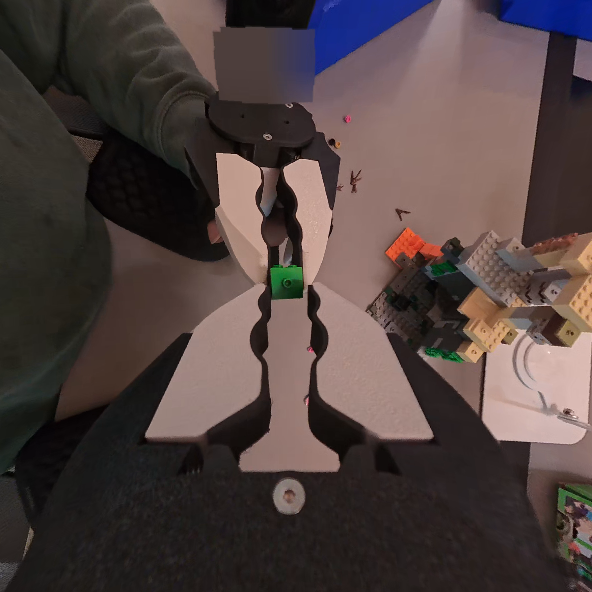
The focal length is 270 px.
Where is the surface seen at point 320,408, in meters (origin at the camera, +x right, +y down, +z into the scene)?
(0.006, 0.029, 0.070)

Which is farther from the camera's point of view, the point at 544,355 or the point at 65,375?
the point at 544,355

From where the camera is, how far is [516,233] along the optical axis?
406mm

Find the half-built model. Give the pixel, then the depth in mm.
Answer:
(484, 296), 292 mm

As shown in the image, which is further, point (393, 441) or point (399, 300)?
point (399, 300)

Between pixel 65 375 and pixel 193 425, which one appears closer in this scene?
pixel 193 425

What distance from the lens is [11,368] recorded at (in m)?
0.21

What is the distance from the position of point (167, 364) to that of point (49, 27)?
14.12 inches

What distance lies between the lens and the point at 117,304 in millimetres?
315

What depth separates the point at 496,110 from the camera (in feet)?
1.36

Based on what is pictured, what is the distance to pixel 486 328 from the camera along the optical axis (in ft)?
0.90

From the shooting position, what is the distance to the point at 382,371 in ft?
0.26

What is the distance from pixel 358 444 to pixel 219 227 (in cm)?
13.5

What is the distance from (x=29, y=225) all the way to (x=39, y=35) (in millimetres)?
178

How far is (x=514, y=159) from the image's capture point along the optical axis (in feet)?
1.36

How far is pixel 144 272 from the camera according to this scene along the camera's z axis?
0.32 meters

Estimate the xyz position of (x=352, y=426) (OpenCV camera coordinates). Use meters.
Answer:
(0.013, 0.031, 0.065)

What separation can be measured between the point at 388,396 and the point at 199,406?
1.96 inches
